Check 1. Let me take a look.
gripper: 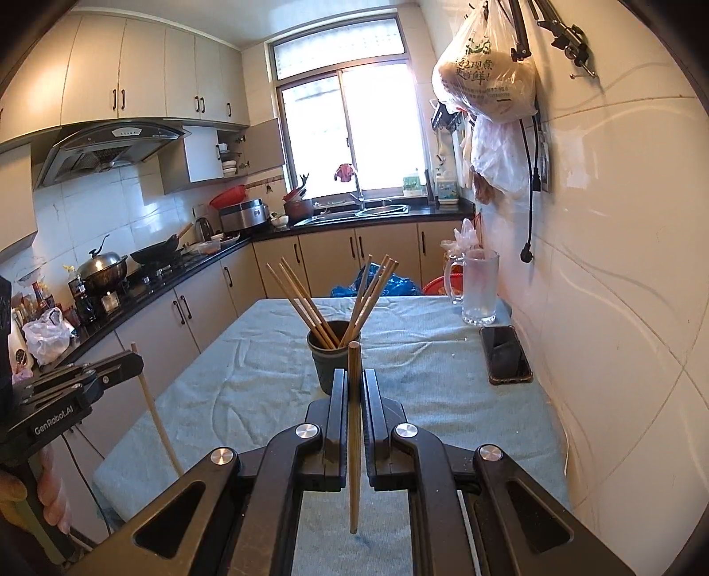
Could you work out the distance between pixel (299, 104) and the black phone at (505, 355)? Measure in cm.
238.6

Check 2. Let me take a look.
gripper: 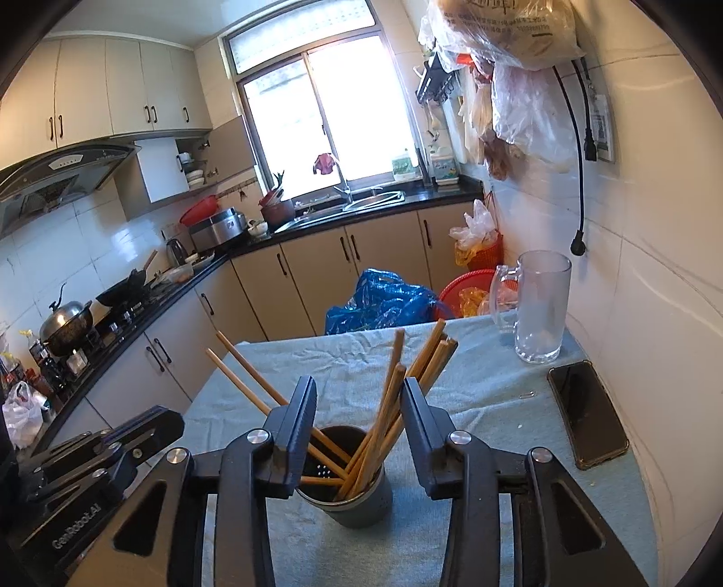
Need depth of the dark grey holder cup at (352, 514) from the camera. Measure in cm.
19.9

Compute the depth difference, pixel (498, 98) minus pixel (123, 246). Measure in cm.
-85.4

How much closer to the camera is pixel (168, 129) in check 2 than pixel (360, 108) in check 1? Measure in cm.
60.5

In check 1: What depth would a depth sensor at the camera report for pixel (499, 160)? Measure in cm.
58.5

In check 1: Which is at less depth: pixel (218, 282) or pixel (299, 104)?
pixel (218, 282)

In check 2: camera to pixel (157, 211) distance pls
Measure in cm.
148.1

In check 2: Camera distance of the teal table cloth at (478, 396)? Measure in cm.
33.9

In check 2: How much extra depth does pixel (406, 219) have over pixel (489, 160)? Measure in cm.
53.0

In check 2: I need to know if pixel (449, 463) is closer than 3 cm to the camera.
No

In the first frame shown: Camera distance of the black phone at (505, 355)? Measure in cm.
43.2

